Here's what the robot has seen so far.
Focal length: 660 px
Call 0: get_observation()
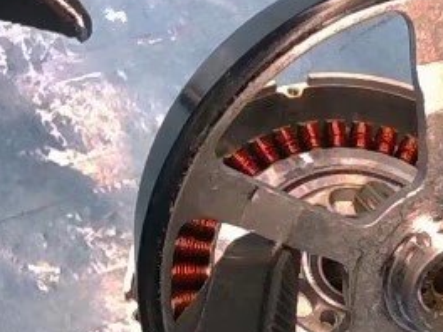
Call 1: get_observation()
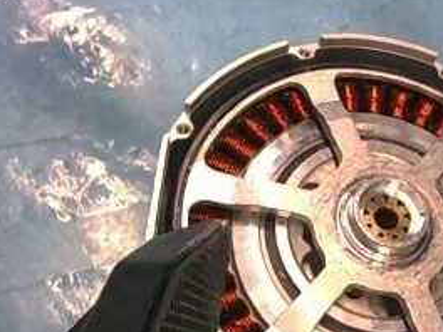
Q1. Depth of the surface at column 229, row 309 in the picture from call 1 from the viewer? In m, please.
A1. 0.132

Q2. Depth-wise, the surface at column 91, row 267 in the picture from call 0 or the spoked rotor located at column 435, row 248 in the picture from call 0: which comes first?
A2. spoked rotor located at column 435, row 248 in the picture from call 0

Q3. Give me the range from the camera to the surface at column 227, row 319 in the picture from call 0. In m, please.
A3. 0.072

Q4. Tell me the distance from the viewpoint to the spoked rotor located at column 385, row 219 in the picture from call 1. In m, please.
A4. 0.139

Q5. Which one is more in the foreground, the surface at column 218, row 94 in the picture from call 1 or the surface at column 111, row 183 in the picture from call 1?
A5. surface at column 218, row 94 in the picture from call 1

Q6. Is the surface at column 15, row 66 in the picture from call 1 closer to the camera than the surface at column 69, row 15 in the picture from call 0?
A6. no

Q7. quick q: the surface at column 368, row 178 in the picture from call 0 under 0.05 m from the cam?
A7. no

